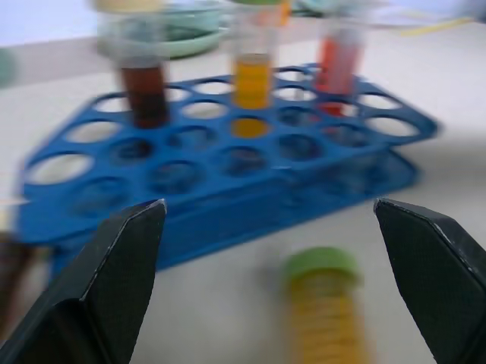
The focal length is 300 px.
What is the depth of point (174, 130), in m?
0.188
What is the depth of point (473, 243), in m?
0.066
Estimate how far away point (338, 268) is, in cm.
12.7
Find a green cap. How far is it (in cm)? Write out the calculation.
Location: (313, 259)
Edges: (285, 263), (357, 264)
Size in pixels = sqrt((357 - 285)**2 + (264 - 263)**2) = 72 px
Physical size ~ 3.1 cm
Depth = focal length * physical size / size in pixels = 300 * 3.1 / 72 = 12.9 cm
